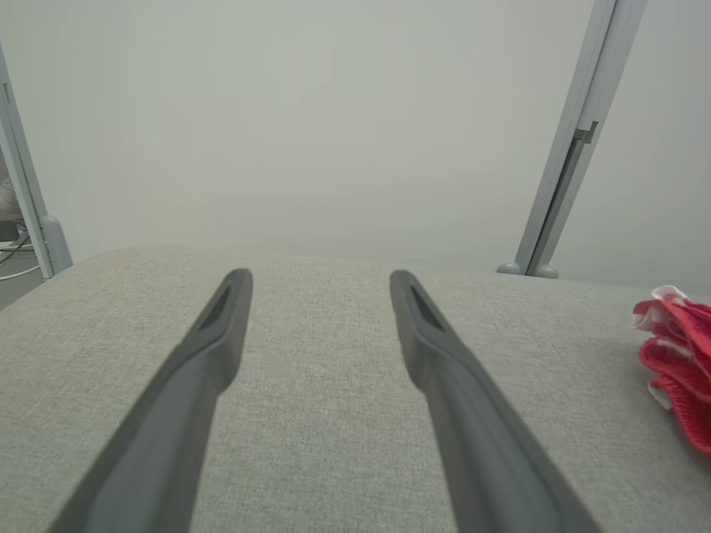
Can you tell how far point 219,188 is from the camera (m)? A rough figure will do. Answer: The depth is 0.69 m.
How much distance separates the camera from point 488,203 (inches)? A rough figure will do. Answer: The camera is 26 in from point 488,203.
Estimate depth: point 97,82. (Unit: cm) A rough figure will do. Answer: That's 60 cm.
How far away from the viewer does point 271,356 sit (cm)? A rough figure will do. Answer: 26 cm.
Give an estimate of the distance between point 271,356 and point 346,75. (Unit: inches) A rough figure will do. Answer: Roughly 19 in in a straight line.
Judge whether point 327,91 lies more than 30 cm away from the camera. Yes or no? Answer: Yes.
